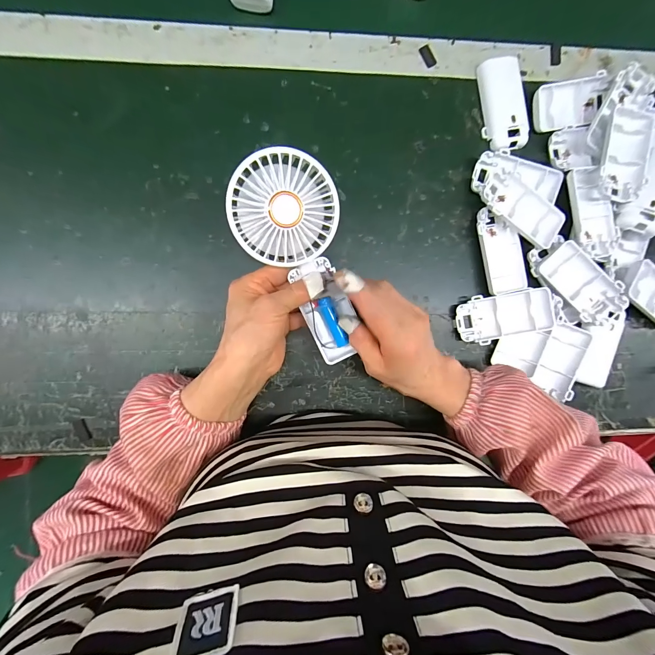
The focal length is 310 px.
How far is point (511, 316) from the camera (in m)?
0.327
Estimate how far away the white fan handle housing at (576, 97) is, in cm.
34.1
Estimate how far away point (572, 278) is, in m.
0.327
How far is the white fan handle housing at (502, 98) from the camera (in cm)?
33.5
